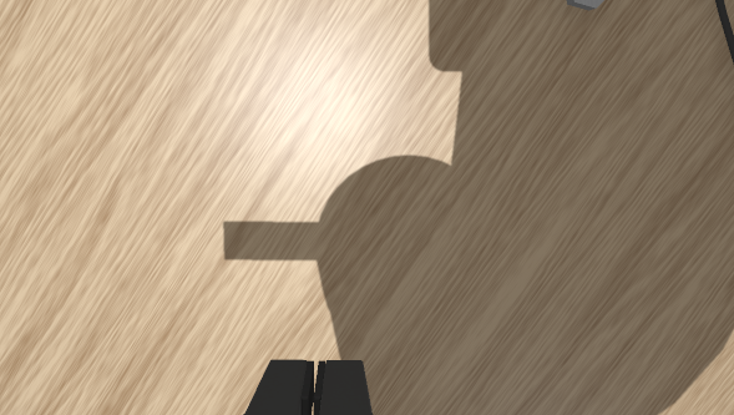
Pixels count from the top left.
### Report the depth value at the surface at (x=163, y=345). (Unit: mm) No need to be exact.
446

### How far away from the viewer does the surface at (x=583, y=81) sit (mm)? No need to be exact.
417

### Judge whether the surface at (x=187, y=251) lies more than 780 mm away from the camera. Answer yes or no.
no

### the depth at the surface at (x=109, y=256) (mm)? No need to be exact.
432

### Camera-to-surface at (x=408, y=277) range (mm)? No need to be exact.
441

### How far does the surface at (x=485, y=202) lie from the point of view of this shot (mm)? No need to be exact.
432

